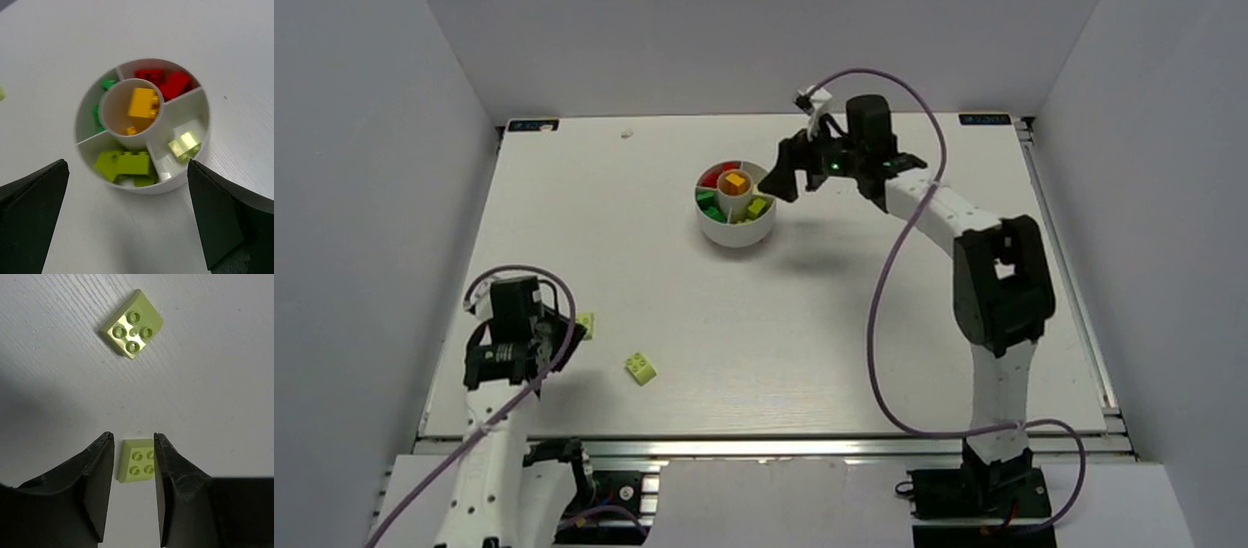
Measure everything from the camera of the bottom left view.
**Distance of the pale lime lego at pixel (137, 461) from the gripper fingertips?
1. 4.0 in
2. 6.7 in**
1

